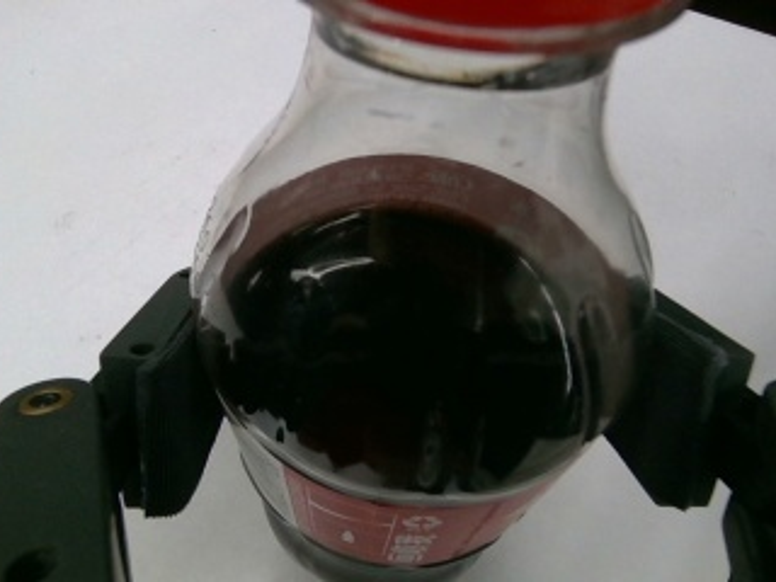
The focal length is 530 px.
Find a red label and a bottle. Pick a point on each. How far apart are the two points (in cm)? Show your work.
Red label: pixel (384, 534), depth ≈ 7.9 cm
Bottle: pixel (420, 284), depth ≈ 6.5 cm
Gap in the image plane ≈ 3.8 cm
Depth gap = 7.9 - 6.5 = 1.4 cm
Distance = sqrt(gap in the image plane^2 + depth gap^2) = sqrt(3.8^2 + 1.4^2) = 4.0 cm
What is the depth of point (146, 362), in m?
0.074
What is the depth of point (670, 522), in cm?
17.2
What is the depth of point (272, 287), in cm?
7.1
